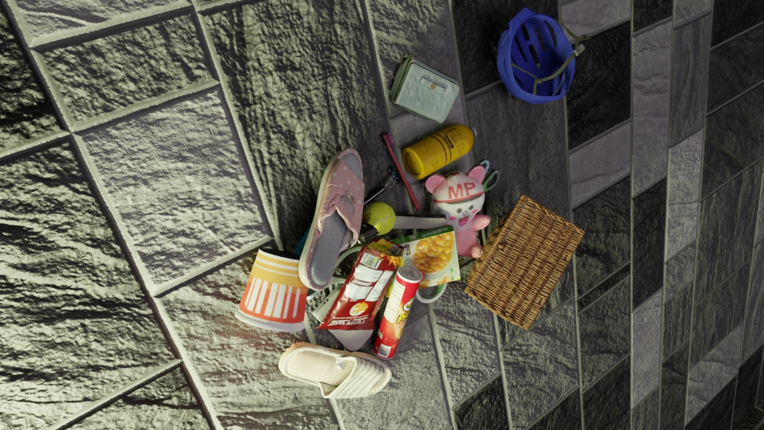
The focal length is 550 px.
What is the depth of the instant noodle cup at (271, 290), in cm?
97.4
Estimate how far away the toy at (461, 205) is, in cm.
118.0
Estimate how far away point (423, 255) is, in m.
1.135
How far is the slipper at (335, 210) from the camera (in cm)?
98.5
